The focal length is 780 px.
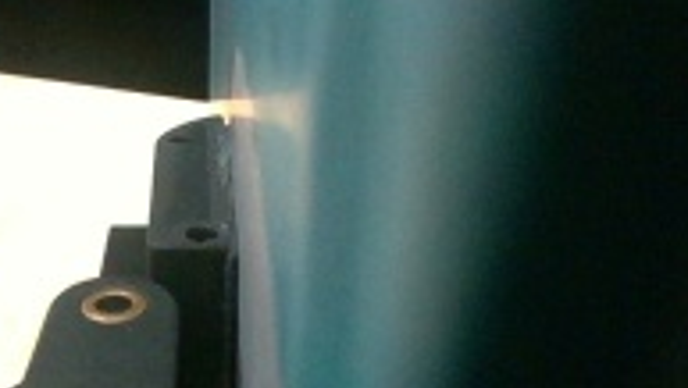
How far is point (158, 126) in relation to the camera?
556 mm

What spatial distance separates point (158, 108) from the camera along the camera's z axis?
1.918 feet

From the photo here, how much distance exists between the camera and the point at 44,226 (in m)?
0.43

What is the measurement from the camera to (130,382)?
0.07 metres

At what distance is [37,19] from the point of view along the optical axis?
1444 millimetres

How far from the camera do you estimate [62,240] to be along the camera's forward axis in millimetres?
420

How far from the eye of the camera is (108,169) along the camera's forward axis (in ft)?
1.63

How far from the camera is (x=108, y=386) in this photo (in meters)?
0.07

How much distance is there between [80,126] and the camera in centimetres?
55.0

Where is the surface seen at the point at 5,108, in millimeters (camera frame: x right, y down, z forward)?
(-267, -68, 575)
